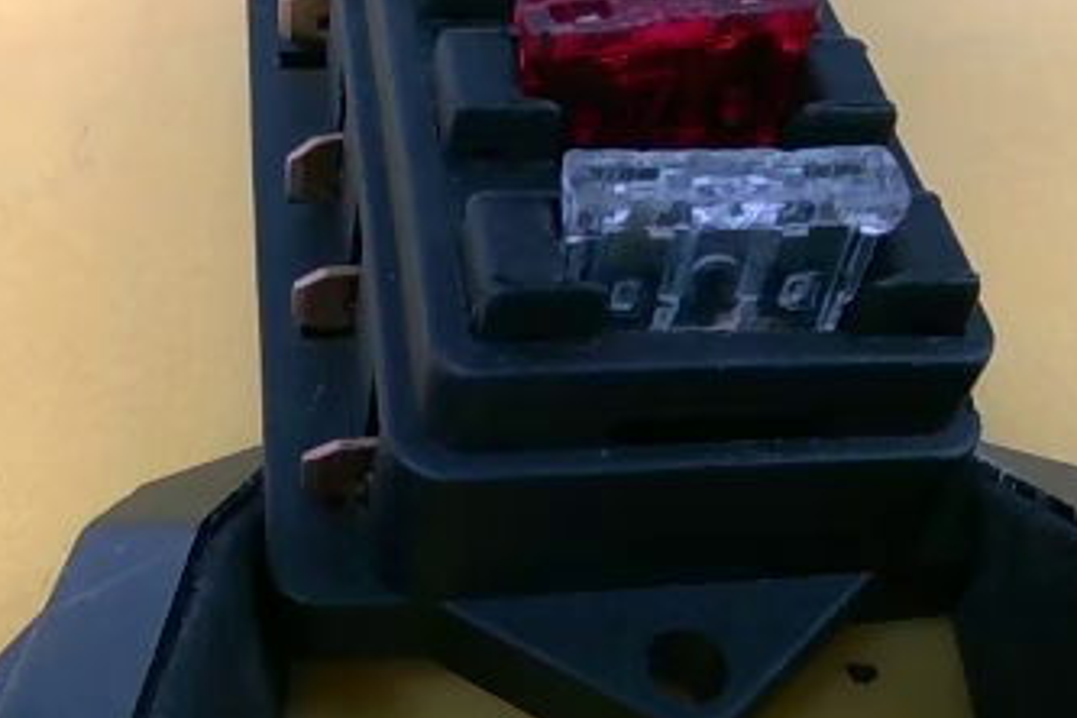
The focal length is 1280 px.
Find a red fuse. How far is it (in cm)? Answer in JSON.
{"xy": [674, 63], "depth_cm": 8.7}
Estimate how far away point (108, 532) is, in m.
0.079
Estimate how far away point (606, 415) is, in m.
0.078
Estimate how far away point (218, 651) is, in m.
0.074
